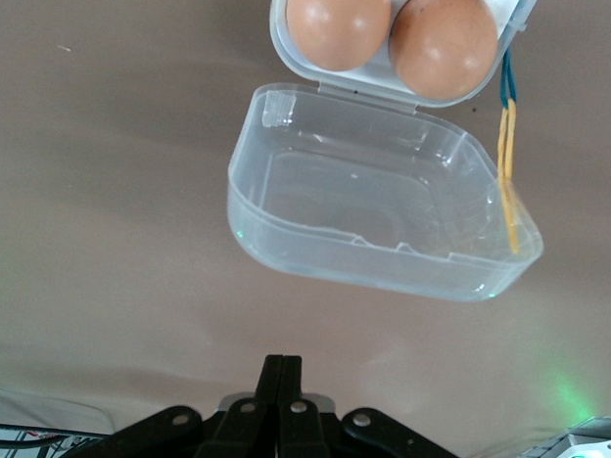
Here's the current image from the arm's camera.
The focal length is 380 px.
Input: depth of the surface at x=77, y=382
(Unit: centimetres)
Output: The picture puts the surface at x=77, y=382 at a depth of 47.0 cm.
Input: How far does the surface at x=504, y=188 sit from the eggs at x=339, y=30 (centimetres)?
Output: The distance separating the eggs at x=339, y=30 and the surface at x=504, y=188 is roughly 10.7 cm.
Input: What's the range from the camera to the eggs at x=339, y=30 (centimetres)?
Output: The eggs at x=339, y=30 have a depth from the camera of 14.5 cm.
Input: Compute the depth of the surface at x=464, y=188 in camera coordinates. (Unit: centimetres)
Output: The surface at x=464, y=188 lies at roughly 20.9 cm from the camera.
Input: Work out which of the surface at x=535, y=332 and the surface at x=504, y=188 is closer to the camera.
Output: In the comparison between the surface at x=535, y=332 and the surface at x=504, y=188, the closer to the camera is the surface at x=504, y=188.
